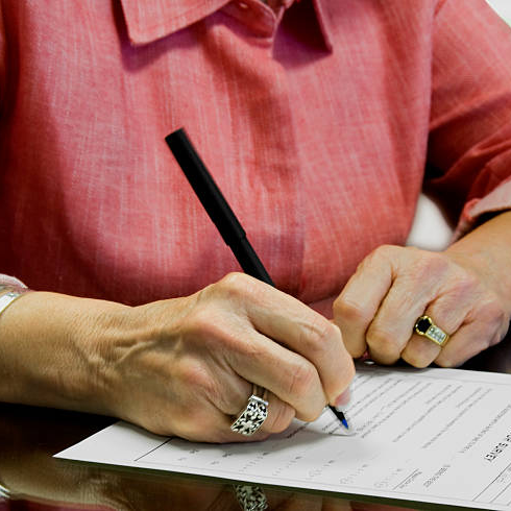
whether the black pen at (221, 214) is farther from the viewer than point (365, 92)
no

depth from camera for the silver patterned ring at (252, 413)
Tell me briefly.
18.9 in or so.

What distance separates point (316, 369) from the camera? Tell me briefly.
I'd say 19.1 in.

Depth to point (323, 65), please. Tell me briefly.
The depth is 30.0 in.

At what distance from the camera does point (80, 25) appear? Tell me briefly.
Somewhere near 25.3 in.

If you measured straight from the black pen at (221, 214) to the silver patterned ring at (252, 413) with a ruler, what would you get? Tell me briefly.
The distance is about 3.7 in.

